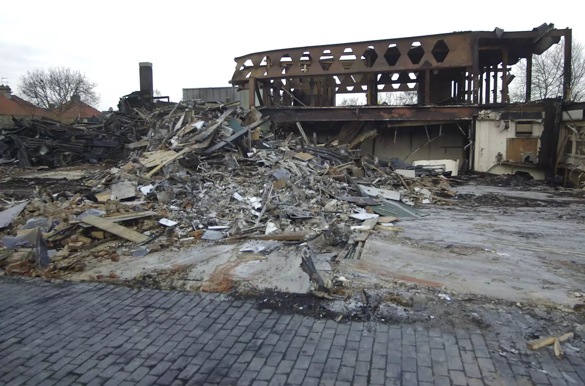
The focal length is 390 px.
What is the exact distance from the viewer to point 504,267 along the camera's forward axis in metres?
4.90

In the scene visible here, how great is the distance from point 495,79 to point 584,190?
7.77 m

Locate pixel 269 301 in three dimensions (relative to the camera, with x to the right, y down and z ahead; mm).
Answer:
(-247, 1191, 4228)

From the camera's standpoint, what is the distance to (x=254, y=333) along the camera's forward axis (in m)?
3.61

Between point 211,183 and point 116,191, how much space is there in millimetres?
2050

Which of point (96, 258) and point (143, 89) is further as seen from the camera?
point (143, 89)

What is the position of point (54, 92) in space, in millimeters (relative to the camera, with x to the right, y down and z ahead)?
(-26431, -11138, 43073)

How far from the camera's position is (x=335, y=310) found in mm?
3946

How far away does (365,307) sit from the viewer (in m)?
3.97

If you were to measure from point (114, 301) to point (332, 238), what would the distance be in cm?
303

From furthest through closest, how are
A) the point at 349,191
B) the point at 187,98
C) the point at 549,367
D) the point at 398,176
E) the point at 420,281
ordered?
the point at 187,98
the point at 398,176
the point at 349,191
the point at 420,281
the point at 549,367

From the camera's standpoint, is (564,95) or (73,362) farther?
(564,95)

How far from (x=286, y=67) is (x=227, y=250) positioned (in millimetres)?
10722

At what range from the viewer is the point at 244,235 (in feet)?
21.5

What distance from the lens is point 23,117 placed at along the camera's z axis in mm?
23497

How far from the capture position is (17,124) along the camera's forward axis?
18.7 m

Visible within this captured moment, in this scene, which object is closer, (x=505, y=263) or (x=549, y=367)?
(x=549, y=367)

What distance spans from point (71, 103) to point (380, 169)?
4115cm

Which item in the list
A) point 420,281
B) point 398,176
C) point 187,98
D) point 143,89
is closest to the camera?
point 420,281

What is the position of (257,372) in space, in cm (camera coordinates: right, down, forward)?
(-28, 140, 303)

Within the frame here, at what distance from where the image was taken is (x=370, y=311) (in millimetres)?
3886

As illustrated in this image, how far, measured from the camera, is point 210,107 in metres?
14.0

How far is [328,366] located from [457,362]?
101 centimetres
